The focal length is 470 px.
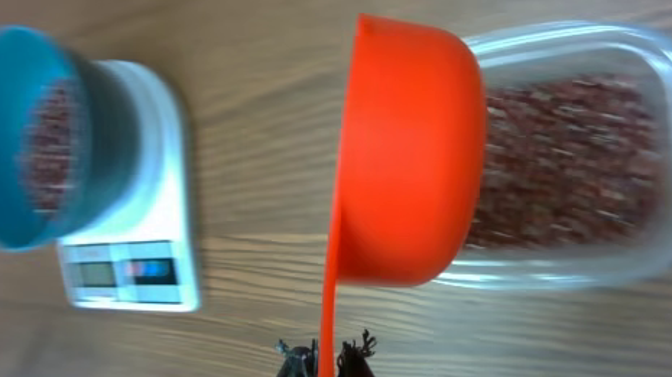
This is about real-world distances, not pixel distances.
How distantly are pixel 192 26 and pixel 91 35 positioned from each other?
0.429 feet

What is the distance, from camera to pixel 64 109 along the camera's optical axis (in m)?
0.397

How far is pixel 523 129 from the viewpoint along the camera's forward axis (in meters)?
0.264

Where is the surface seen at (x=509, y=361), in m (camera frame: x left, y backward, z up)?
(-0.109, -0.289, -0.109)

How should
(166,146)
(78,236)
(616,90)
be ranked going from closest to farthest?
(616,90) → (166,146) → (78,236)

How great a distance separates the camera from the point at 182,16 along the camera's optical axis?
0.408 metres

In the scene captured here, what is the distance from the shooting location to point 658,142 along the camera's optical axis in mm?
227

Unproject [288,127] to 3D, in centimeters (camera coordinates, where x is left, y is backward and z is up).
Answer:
(3.6, -36.0, 4.6)

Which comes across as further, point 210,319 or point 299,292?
point 210,319

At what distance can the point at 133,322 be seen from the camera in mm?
435

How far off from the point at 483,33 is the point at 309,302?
0.729ft

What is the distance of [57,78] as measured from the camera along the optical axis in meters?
0.404

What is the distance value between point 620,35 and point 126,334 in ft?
1.474

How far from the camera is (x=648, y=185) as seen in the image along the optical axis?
22.6 centimetres

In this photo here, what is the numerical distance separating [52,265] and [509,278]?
46.6 cm

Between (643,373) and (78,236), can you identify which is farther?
(78,236)

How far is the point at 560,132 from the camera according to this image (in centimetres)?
25.5

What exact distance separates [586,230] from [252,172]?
0.240m

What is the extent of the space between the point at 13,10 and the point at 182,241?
0.359 meters

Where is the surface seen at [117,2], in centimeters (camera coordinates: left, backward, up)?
(20.5, -44.3, 17.5)

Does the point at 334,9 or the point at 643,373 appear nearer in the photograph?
the point at 643,373

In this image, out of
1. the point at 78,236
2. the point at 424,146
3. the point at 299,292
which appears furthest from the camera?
the point at 78,236

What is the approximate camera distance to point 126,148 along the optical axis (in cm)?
35.5
